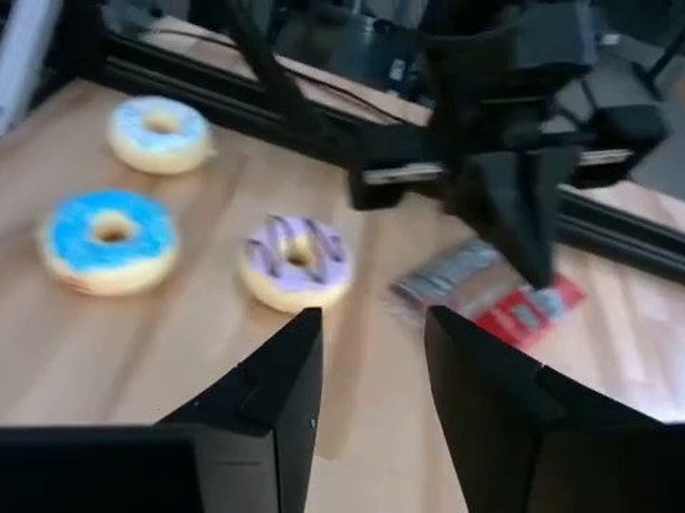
Would you say the point at <637, 124> is behind the point at <541, 70>, depth-wise, from the camera's view? Format: JSON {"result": true}
Identify the one closer to the camera: the point at <438, 292> or the point at <520, 479>. Format: JSON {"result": "point at <520, 479>"}
Who is nearer to the camera, the point at <403, 386> or the point at <654, 324>? Format: JSON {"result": "point at <403, 386>"}
What's the depth of the point at <226, 20> in this frame? Answer in mm. No need to be exact. Format: JSON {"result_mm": 383}
Please compute the straight-line distance between the point at <520, 479> and the point at <403, 386>. Answer in mm. No need to be exact. Format: JSON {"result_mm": 260}
